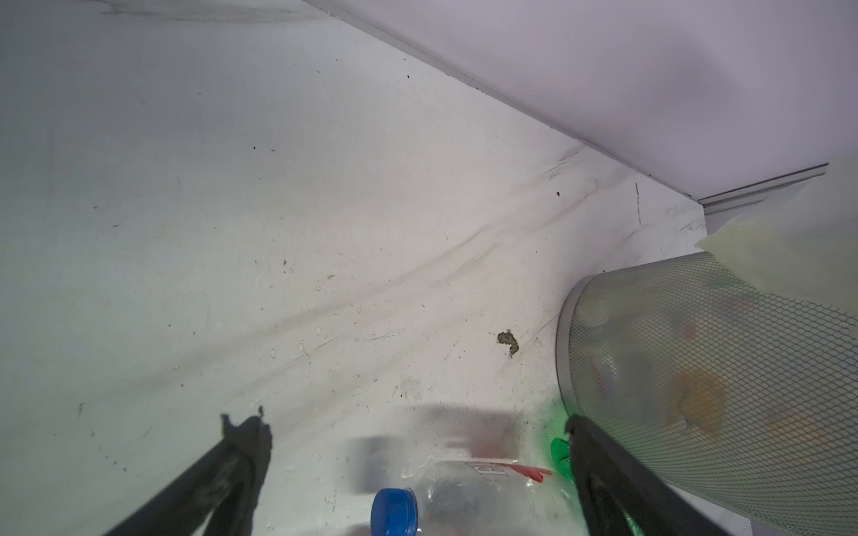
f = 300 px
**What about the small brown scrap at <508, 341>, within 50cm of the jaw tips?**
yes

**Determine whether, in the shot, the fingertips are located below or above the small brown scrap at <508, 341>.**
below

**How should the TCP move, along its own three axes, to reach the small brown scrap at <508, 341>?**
9.2cm right / 12.5cm down / 18.9cm forward

